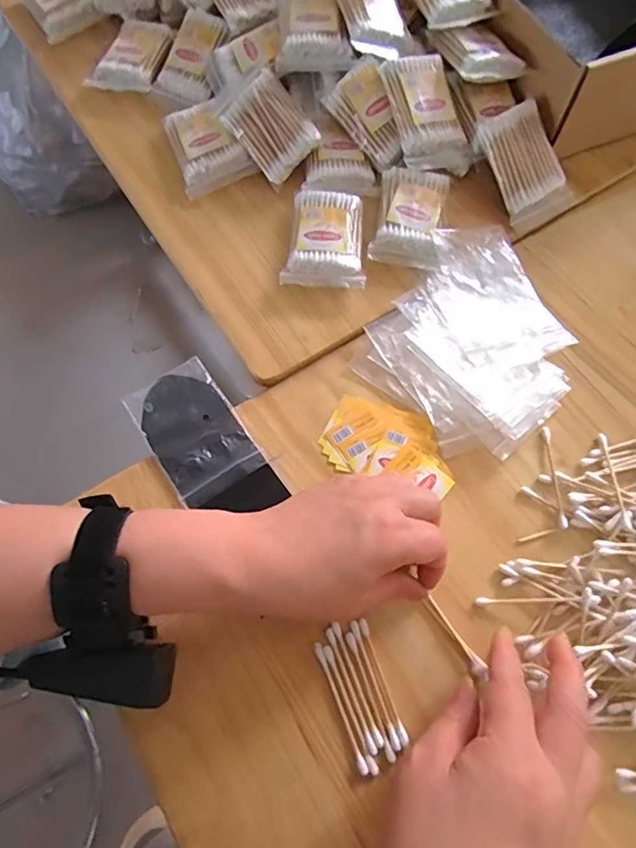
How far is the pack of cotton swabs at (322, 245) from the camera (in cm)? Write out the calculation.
Opposite edges: (322, 191), (322, 287)
Real size ~ 7.7 cm
Apparent size = 287 - 191 = 96 px
Focal length ~ 510 px
Depth = focal length * real size / apparent size = 510 * 7.7 / 96 = 40.9 cm
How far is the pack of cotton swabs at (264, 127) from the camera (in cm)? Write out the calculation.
Opposite edges: (239, 84), (301, 162)
Real size ~ 8.3 cm
Apparent size = sqrt((301 - 239)**2 + (162 - 84)**2) = 100 px
Depth = focal length * real size / apparent size = 510 * 8.3 / 100 = 42.3 cm
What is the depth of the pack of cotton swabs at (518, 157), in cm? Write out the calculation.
Opposite edges: (503, 111), (547, 220)
Real size ~ 9.6 cm
Apparent size = sqrt((547 - 503)**2 + (220 - 111)**2) = 118 px
Depth = focal length * real size / apparent size = 510 * 9.6 / 118 = 41.5 cm
